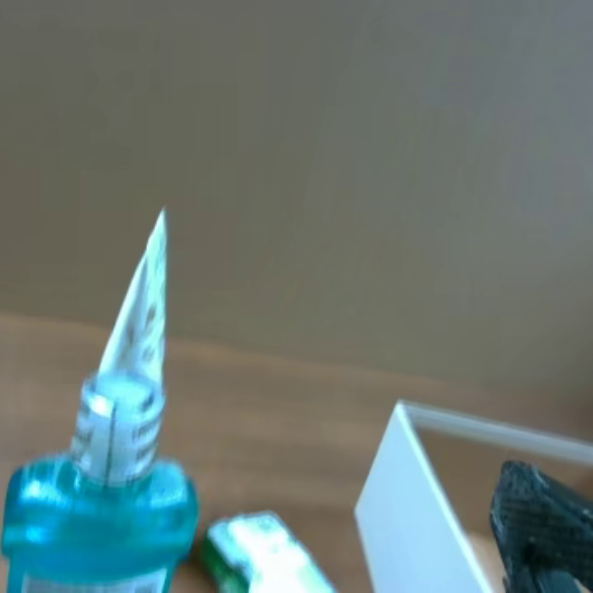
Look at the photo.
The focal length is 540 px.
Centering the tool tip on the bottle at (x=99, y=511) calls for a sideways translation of five centimetres to the left.
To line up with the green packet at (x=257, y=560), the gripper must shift right.
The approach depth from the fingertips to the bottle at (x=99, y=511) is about seven centimetres.
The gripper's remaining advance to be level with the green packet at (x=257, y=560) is fifteen centimetres.
